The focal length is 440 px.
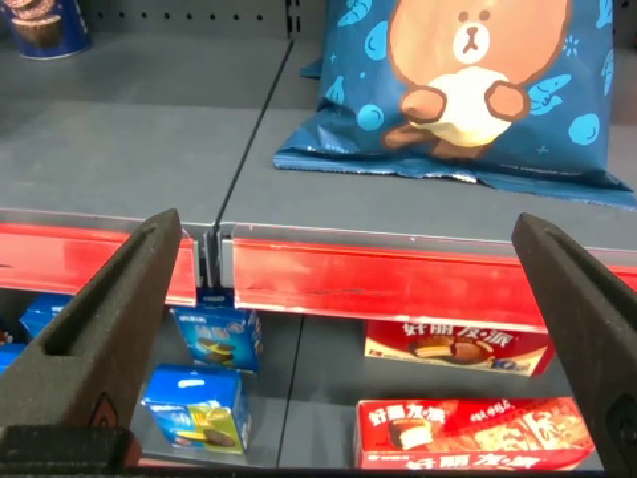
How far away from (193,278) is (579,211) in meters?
0.235

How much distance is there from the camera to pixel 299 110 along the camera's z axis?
357 millimetres

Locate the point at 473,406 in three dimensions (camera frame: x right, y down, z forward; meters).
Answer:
(0.178, 0.194, 0.497)

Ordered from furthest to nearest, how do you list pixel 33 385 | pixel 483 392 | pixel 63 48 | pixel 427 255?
pixel 483 392 > pixel 63 48 > pixel 427 255 > pixel 33 385

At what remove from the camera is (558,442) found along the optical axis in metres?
0.467

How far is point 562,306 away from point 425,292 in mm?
146

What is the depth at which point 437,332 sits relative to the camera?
608 mm

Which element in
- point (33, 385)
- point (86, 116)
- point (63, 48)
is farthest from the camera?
point (63, 48)

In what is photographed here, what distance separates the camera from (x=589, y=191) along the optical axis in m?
0.268

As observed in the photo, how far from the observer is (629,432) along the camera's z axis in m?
0.076

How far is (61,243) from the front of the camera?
257 millimetres

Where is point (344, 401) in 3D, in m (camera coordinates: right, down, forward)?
(0.037, 0.234, 0.622)

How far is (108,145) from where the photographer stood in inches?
12.59

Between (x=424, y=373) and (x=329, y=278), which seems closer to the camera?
(x=329, y=278)

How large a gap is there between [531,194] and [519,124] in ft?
0.161

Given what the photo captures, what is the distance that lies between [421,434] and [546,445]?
0.133m

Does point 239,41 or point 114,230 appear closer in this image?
point 114,230

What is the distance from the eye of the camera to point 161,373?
49.9 cm

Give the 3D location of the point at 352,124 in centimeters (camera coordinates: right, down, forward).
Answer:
(2.1, -7.2, 27.2)

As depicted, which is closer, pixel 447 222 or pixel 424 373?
pixel 447 222

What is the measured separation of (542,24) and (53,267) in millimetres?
317

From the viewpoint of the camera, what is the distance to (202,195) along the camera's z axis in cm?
27.8

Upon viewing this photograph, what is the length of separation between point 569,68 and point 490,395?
1.689 ft
